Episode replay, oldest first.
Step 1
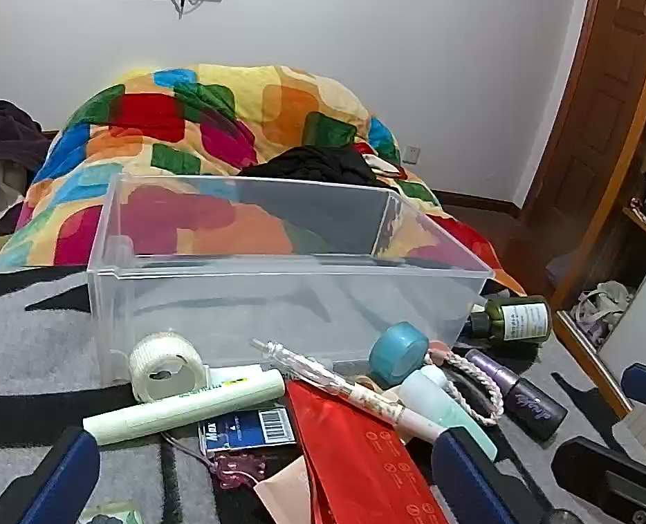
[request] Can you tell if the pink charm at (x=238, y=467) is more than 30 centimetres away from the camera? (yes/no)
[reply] no
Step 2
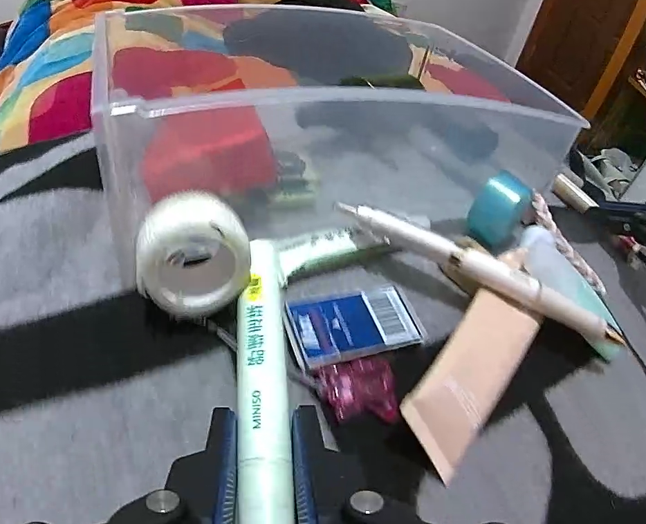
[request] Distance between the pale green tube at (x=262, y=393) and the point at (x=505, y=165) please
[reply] 17.6 centimetres
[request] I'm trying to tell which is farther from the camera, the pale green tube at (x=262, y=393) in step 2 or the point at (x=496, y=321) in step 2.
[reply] the point at (x=496, y=321) in step 2
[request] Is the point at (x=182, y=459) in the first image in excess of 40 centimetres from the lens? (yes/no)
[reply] no
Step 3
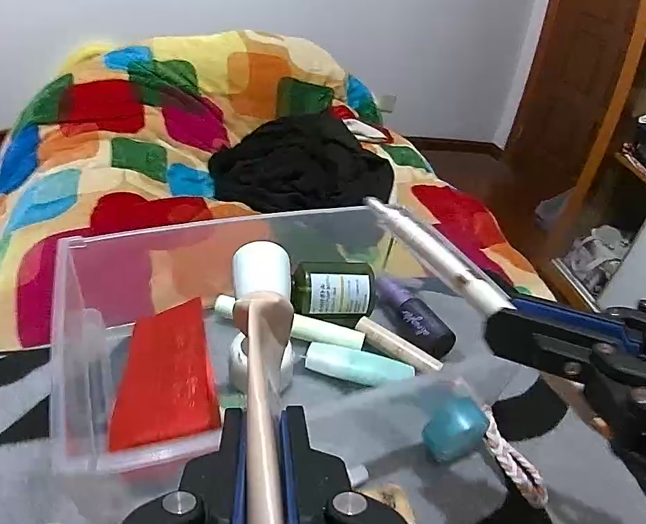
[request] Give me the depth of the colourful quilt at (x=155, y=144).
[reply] 67.9 centimetres
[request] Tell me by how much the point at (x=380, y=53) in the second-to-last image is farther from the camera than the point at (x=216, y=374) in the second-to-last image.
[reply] 16.8 centimetres
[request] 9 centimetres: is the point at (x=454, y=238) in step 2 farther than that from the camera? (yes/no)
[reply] yes
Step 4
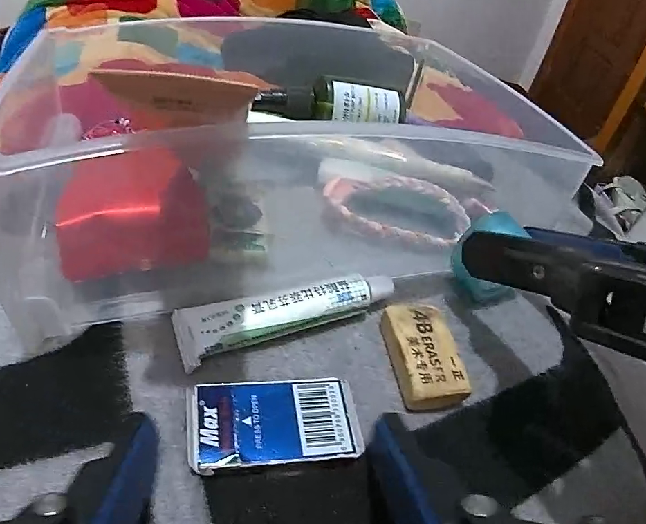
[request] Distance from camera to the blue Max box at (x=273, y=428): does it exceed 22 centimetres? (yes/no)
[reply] no
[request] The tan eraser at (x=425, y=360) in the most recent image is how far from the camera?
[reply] 14.2 centimetres
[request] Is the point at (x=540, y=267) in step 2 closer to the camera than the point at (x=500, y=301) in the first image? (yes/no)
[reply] yes
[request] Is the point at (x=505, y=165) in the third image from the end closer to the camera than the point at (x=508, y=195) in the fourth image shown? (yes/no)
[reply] no
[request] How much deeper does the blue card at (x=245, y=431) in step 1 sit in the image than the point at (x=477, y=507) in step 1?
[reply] 12.1 centimetres
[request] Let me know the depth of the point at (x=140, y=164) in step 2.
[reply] 12.5 centimetres
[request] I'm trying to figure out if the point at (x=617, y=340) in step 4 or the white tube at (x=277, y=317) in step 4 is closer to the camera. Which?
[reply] the point at (x=617, y=340) in step 4
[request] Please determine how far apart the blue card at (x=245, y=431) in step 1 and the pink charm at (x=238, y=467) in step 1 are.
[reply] 2.2 centimetres
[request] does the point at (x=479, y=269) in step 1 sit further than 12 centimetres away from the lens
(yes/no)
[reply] yes
